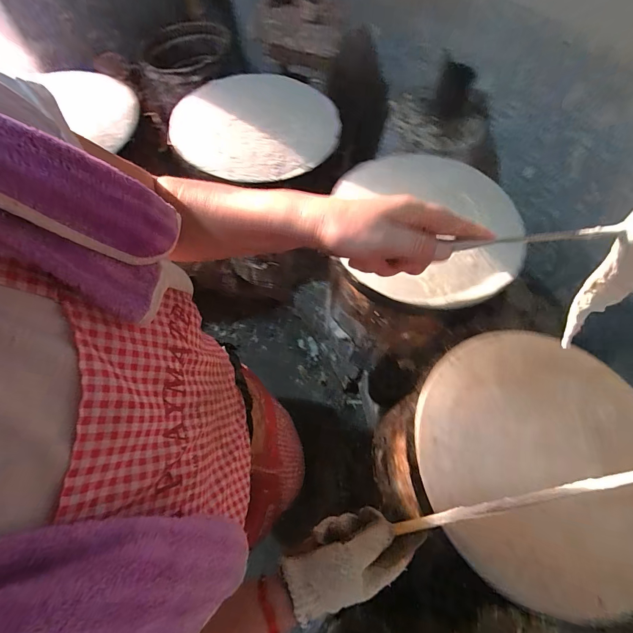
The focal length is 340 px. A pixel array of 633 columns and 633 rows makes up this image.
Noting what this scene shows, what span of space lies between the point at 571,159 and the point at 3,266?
1.263 meters

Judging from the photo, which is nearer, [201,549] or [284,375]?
[201,549]

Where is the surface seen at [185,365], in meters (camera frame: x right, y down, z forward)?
(-0.108, 0.041, 0.279)

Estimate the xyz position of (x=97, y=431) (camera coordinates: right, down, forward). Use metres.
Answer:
(-0.128, 0.067, 0.197)

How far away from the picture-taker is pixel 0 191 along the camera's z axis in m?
0.153

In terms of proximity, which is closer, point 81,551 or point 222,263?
point 81,551

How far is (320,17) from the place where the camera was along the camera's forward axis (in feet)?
2.935

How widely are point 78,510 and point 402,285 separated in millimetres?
549

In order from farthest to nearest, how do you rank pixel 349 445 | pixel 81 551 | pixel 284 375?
1. pixel 284 375
2. pixel 349 445
3. pixel 81 551

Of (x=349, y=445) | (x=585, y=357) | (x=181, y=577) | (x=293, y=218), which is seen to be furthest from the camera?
(x=349, y=445)

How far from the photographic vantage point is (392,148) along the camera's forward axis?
1.062 m

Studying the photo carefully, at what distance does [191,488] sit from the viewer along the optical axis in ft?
0.851

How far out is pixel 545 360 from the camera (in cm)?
55.9

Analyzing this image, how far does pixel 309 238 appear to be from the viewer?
0.971ft

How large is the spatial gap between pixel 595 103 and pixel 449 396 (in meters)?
0.874

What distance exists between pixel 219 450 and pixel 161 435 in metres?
0.097

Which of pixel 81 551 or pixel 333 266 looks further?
pixel 333 266

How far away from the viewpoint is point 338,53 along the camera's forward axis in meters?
0.933

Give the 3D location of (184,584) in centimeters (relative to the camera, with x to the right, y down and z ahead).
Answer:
(-7.9, 16.0, 20.1)

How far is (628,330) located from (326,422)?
116.5 centimetres

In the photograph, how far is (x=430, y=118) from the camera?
97.6cm

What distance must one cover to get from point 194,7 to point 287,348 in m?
1.525

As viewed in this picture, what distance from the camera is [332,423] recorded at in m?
1.358
